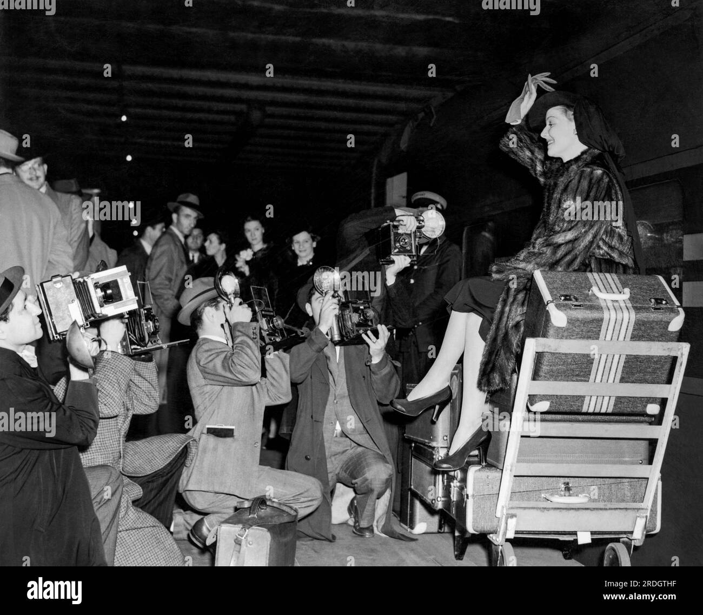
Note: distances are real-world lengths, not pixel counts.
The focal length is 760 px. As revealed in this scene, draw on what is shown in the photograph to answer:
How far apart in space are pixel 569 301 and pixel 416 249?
171cm

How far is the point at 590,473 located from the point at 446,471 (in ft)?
2.60

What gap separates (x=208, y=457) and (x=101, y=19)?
3262mm

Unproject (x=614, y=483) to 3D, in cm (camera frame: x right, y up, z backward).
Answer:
(123, -83, -355)

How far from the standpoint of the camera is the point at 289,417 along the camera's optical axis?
502 centimetres

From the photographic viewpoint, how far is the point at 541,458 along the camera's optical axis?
3578 mm

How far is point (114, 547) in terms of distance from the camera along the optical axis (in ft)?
11.6

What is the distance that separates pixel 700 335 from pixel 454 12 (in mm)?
2772

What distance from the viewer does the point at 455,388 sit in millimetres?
4387

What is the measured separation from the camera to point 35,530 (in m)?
3.23

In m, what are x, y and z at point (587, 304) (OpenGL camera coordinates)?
(1.01, 0.01, -3.25)

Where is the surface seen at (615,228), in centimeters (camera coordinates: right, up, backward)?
(133, 40, -381)

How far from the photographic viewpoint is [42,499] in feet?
10.7

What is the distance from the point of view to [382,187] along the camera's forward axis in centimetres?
762

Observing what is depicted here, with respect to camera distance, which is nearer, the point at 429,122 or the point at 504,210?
the point at 504,210

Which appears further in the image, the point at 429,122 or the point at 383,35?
the point at 429,122

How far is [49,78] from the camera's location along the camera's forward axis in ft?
19.7

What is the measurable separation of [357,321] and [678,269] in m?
1.85

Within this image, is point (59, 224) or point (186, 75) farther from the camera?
point (186, 75)

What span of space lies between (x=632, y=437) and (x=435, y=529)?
6.12ft

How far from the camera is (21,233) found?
4684 millimetres
